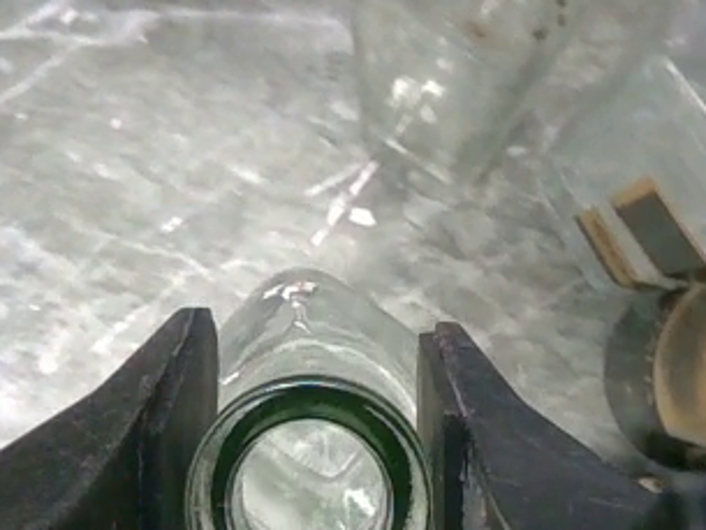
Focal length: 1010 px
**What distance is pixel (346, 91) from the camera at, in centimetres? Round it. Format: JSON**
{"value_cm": 40}

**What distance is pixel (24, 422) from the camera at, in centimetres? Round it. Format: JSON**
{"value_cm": 39}

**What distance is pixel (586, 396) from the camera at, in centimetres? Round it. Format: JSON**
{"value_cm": 39}

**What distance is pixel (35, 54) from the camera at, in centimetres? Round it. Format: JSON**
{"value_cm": 40}

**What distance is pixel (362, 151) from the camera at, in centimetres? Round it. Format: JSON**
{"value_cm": 40}

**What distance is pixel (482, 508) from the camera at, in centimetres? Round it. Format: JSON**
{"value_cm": 8}

